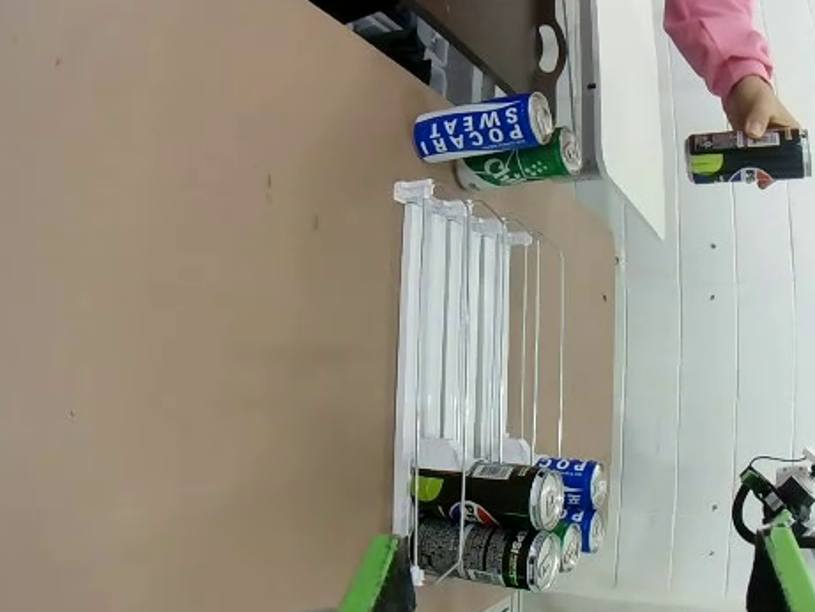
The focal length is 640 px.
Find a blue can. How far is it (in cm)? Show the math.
Pixel: (584, 474)
Opposite edges: (568, 504), (574, 458)
Apparent span = sqrt((574 - 568)^2 + (504 - 458)^2) = 46 px
Actual span: about 5.1 cm
Depth = focal length * actual span / apparent span = 640 * 5.1 / 46 = 71.0 cm
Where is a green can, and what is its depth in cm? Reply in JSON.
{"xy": [556, 160], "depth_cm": 62.8}
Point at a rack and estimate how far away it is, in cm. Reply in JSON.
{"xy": [462, 289], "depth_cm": 69.8}
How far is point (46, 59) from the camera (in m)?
0.278
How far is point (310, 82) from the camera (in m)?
0.483
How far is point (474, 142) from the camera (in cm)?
59.5
